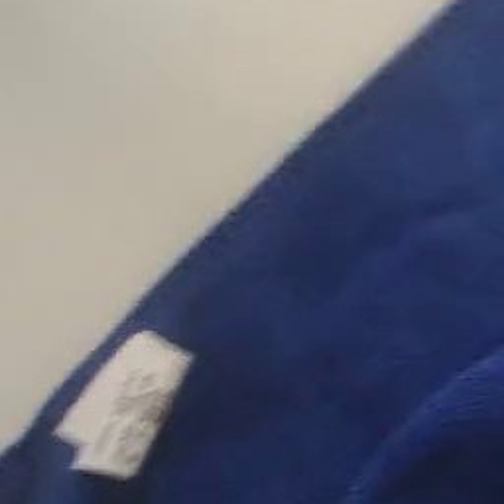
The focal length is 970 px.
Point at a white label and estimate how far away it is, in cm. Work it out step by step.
Location: (125, 408)
Opposite edges: (83, 473), (158, 335)
Apparent size = sqrt((158 - 83)^2 + (473 - 335)^2) = 157 px
True size: about 3.3 cm
Distance from the camera = focal length * true size / apparent size = 970 * 3.3 / 157 = 20.4 cm
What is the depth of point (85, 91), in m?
0.22
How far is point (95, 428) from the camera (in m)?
0.20
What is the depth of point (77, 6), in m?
0.23
